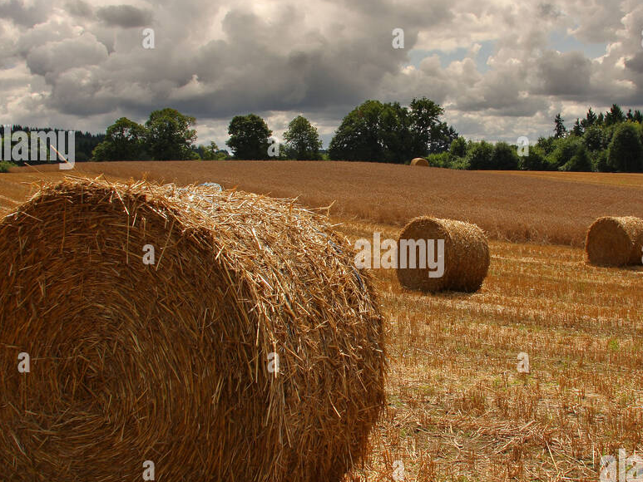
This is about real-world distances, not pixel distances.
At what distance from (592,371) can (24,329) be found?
5.91m

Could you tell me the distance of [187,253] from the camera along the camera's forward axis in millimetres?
4205

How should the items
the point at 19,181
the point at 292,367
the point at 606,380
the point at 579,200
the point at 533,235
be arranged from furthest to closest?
the point at 19,181 → the point at 579,200 → the point at 533,235 → the point at 606,380 → the point at 292,367

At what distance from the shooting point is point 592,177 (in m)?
55.8

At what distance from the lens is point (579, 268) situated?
1762cm

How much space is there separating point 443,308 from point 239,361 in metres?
8.38

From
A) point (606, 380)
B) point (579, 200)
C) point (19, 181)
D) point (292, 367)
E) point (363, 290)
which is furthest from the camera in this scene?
point (19, 181)

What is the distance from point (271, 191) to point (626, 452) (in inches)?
1307

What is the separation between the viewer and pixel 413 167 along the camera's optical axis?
196 feet

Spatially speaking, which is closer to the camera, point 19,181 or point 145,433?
point 145,433

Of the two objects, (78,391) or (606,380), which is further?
(606,380)

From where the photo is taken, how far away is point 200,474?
4094 millimetres

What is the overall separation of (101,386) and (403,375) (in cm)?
404

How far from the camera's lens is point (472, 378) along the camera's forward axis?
7640 mm

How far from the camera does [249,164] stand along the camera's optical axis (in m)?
62.5

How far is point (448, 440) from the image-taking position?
5861 mm

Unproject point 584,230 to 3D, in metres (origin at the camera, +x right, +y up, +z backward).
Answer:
(8.62, 0.36, -23.04)

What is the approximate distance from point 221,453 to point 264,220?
1526 mm

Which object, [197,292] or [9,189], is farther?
[9,189]

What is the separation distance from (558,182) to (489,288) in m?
33.0

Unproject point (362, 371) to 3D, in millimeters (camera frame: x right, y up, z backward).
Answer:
(272, -876, -4783)

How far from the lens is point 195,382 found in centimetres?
411

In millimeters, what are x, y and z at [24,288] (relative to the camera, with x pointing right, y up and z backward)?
(-1835, -307, -4711)
